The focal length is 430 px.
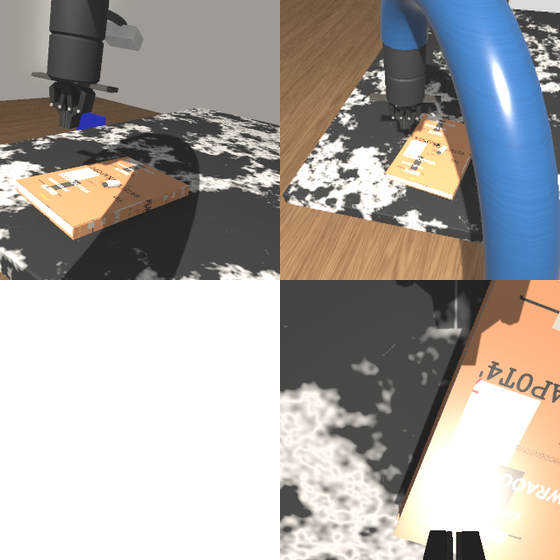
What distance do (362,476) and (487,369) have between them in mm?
106

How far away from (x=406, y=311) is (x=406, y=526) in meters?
0.126

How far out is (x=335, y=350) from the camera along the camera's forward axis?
8.84 inches

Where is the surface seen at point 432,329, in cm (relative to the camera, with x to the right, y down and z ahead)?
(0.6, -4.5, 21.4)

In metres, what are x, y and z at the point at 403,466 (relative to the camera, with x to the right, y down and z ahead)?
(-0.010, 0.028, 0.255)

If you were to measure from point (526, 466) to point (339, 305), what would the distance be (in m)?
0.128

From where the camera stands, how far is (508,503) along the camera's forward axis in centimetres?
24.2

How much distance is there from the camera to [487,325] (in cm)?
19.4

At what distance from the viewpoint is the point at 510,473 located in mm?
232

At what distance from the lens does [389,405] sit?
237 millimetres

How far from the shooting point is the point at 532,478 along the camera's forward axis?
0.232m

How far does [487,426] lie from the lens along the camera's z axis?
0.719 ft

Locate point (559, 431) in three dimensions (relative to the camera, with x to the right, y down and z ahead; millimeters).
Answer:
(72, 6, 217)

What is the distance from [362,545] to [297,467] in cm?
7.1

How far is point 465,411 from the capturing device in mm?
216

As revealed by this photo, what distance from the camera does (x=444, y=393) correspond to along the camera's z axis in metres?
0.230
